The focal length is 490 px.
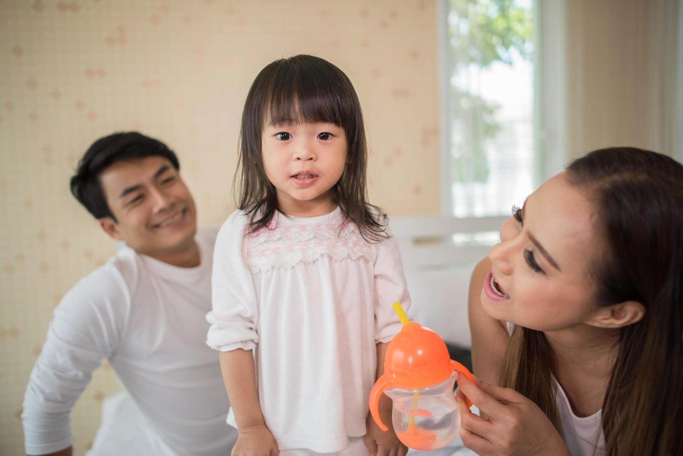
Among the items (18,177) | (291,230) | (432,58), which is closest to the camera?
(291,230)

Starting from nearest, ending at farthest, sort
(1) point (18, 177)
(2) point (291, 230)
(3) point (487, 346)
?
1. (2) point (291, 230)
2. (3) point (487, 346)
3. (1) point (18, 177)

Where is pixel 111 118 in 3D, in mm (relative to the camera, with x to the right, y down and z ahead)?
(-995, -473, 2100)

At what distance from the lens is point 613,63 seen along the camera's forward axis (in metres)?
2.74

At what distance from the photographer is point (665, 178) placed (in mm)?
713

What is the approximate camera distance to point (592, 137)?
276 cm

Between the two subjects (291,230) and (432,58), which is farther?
(432,58)

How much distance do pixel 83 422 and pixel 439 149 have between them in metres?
2.09

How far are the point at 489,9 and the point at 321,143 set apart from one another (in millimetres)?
2248

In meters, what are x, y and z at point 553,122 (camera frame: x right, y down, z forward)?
(1.21, -0.60, 2.78)

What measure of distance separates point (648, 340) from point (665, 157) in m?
0.29

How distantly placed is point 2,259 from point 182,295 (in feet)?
3.81

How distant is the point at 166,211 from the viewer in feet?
4.36

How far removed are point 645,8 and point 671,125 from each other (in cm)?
67

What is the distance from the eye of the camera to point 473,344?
1.14 metres

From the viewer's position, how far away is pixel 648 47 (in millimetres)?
2736

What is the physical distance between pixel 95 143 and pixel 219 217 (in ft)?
3.06

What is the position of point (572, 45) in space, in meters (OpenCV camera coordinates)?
(1.27, -1.00, 2.67)

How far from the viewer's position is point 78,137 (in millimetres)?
2076

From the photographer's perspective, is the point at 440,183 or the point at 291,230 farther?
the point at 440,183

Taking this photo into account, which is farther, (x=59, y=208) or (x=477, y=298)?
(x=59, y=208)

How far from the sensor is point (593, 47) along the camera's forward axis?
2.70m

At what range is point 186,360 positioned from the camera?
50.9 inches
